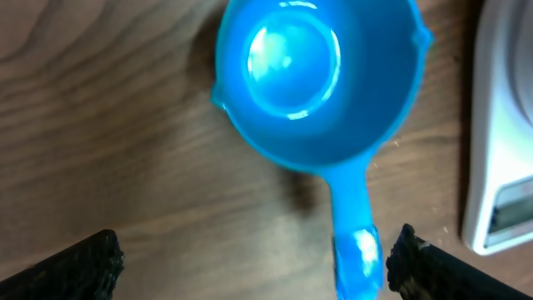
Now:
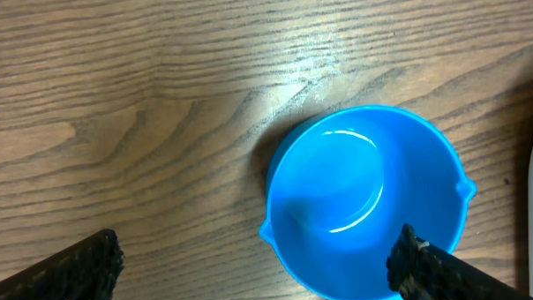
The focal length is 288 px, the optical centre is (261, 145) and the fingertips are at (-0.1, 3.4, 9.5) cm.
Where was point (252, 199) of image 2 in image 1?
[203, 92]
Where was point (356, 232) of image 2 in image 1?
[321, 113]
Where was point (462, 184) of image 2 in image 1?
[418, 33]
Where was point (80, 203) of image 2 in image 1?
out of view
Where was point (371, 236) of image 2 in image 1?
[336, 114]
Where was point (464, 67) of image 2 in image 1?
out of view
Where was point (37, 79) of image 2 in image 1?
out of view
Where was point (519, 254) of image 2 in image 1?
[462, 131]
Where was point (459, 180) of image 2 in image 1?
[414, 29]
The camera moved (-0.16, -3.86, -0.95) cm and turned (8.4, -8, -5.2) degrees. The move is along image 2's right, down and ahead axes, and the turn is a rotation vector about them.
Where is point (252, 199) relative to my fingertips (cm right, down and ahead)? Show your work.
In image 1: (203, 92)
Lens distortion: small
Without the rotation = (203, 92) rotated by (-8.4, 8, 5.2) degrees = (248, 132)
Parallax in y = 132 - 199 = -67 px
Pixels from centre = 132 - 145 = -13 px
Depth = (focal length × move down - pixels from centre × move ahead) / parallax = (288 × (-3.86) - (-13) × (-0.95)) / (-67) = (-1111.68 - 12.35) / (-67) = -1124.03 / (-67) = 16.8 cm
Right of the camera = (x - centre x) × depth / focal length = (252 - 261) × 16.8 / 288 = -0.5 cm
Down from the camera = (y - centre y) × depth / focal length = (199 - 145) × 16.8 / 288 = 3.2 cm
Offset = (right, down, depth) - fingertips = (-0.5, 3.2, 16.8) - (-0.1, 3.4, 9.5) = (-0.4, -0.2, 7.3) cm
Between the fingers? no
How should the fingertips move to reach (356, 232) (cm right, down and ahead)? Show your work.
In image 1: (321, 113)
Lens distortion: small
Without the rotation = (321, 113) rotated by (-8.4, 8, 5.2) degrees = (365, 163)
Parallax in y = 163 - 232 = -69 px
Pixels from centre = 163 - 145 = 18 px
Depth = (focal length × move down - pixels from centre × move ahead) / parallax = (288 × (-3.86) - 18 × (-0.95)) / (-69) = (-1111.68 - (-17.1)) / (-69) = -1094.58 / (-69) = 15.9 cm
Right of the camera = (x - centre x) × depth / focal length = (356 - 261) × 15.9 / 288 = 5.2 cm
Down from the camera = (y - centre y) × depth / focal length = (232 - 145) × 15.9 / 288 = 4.8 cm
Offset = (right, down, depth) - fingertips = (5.2, 4.8, 15.9) - (-0.1, 3.4, 9.5) = (5.3, 1.4, 6.4) cm
Between the fingers? no
